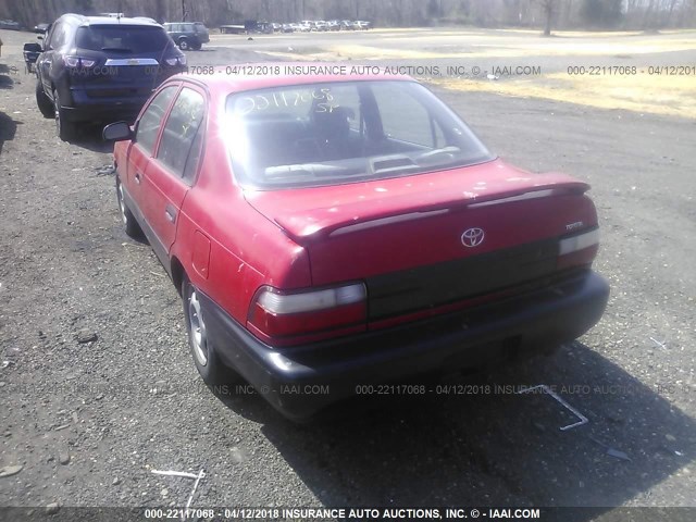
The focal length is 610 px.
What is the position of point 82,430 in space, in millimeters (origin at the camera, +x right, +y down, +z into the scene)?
(-1329, 845, 3072)

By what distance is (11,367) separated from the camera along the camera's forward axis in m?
3.63

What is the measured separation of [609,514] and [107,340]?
2991mm

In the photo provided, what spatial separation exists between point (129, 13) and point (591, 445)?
6373cm

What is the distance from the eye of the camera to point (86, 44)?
30.2 ft

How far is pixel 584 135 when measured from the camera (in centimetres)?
1084

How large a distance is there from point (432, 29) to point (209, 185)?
77037 mm

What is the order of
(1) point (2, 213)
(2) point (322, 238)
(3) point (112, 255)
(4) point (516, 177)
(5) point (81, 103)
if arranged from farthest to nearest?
(5) point (81, 103) > (1) point (2, 213) > (3) point (112, 255) > (4) point (516, 177) > (2) point (322, 238)

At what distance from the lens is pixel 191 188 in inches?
130

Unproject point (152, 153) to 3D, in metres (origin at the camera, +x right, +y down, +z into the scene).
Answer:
(-1.33, -0.73, 4.18)

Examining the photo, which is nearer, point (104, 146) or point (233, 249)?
point (233, 249)

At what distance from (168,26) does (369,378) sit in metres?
37.4

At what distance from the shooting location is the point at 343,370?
246 centimetres

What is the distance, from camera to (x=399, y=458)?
2.86m

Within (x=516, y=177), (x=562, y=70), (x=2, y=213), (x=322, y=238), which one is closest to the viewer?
(x=322, y=238)

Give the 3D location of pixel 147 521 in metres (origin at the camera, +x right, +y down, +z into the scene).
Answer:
(-0.82, 1.07, 2.53)

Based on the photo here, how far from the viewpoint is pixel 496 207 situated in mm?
2697

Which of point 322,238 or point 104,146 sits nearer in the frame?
point 322,238

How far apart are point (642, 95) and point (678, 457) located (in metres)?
16.7

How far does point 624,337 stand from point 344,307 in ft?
7.37

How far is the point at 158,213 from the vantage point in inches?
153

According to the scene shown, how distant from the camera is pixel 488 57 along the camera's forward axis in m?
31.3
